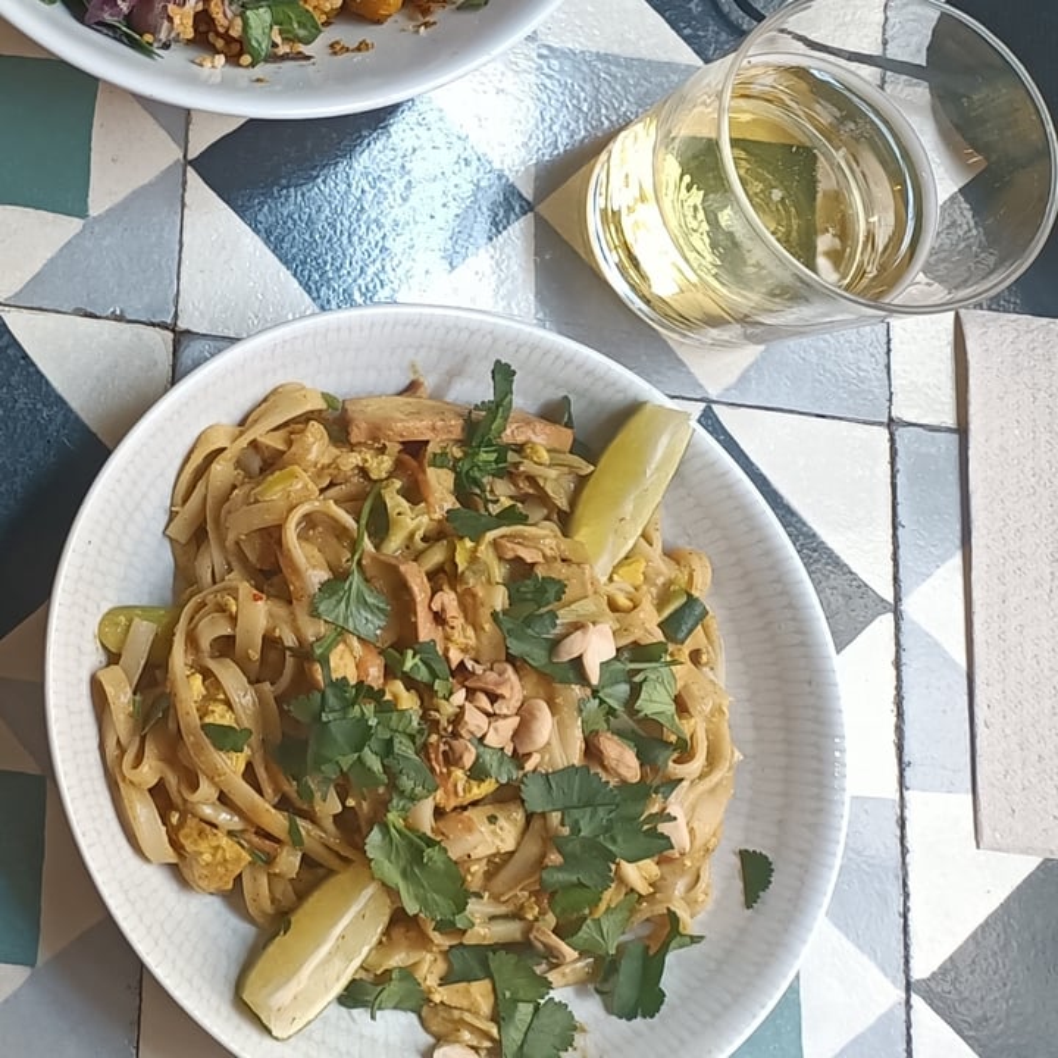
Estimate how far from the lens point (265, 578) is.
69.0 cm
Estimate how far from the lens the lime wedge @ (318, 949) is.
66.9 cm
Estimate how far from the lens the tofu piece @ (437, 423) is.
70.0 cm
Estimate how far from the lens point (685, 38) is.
79.5 cm
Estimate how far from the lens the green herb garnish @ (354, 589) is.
66.9 cm
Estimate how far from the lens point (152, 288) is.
73.1 cm
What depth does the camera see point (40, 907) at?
69.9 cm
